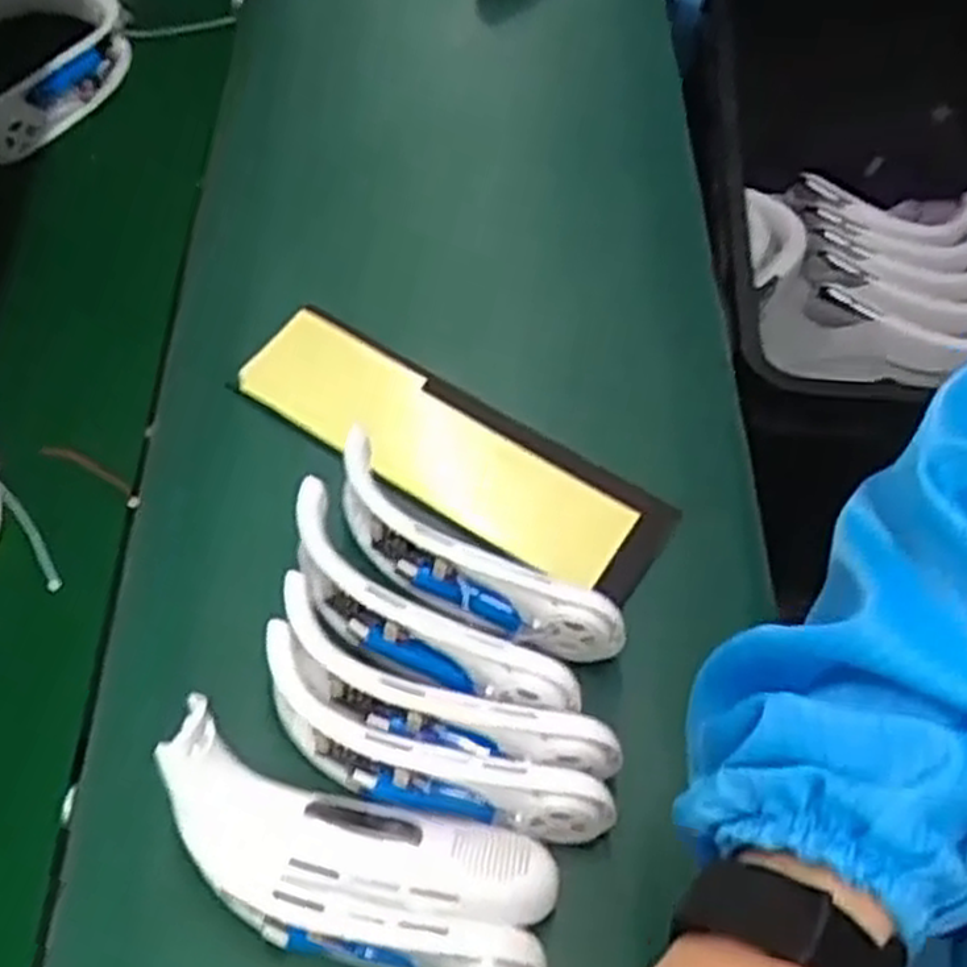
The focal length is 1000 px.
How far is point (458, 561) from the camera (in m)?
0.560
